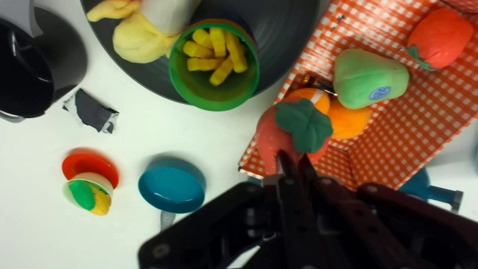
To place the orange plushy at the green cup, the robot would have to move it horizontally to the left in the image.
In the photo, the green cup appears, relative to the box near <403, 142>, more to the left.
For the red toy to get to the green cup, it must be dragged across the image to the left.
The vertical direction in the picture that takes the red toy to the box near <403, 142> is down.
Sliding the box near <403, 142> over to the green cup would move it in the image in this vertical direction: up.
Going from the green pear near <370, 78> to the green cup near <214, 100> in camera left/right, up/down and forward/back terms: 158 millimetres to the left, 24 millimetres down and 14 millimetres back.
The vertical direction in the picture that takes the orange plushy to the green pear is up.
